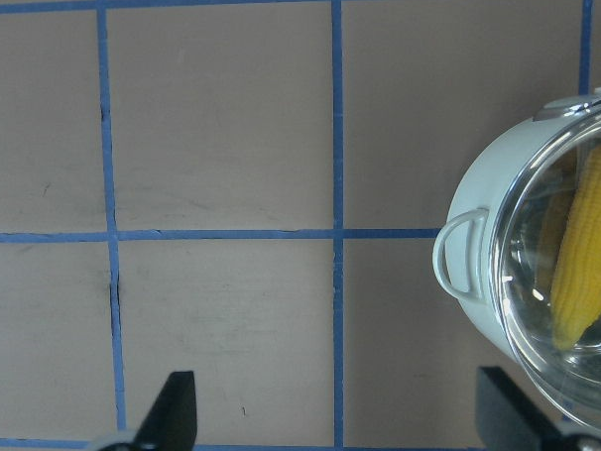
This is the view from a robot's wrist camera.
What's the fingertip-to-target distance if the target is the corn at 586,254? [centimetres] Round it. 31 centimetres away.
